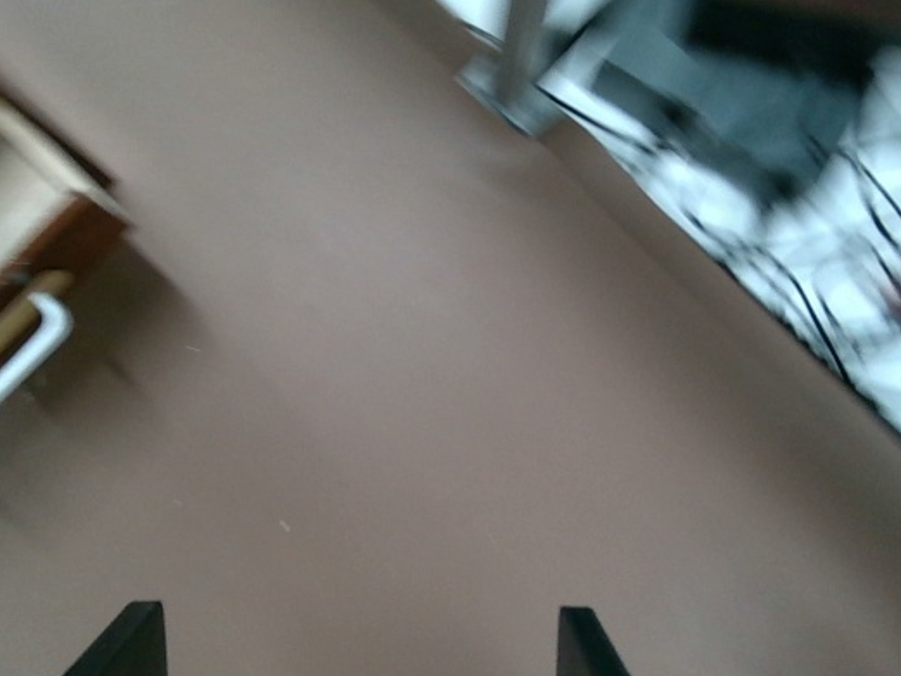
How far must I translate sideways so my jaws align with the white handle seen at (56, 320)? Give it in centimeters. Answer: 23.9cm left
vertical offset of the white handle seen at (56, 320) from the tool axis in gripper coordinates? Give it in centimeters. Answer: 6.5cm up
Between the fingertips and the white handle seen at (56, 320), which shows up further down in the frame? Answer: the fingertips
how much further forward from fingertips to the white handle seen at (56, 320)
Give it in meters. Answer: ~0.319m
